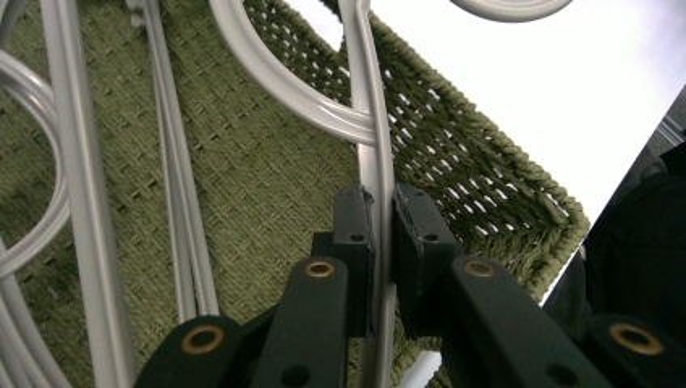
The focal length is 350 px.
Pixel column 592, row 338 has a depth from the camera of 5.7cm.
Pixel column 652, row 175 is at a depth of 46.2cm.
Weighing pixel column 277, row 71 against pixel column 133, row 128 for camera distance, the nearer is pixel column 277, row 71.
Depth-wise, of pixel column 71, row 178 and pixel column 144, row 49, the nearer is pixel column 71, row 178.
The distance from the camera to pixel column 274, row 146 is 25.7cm.
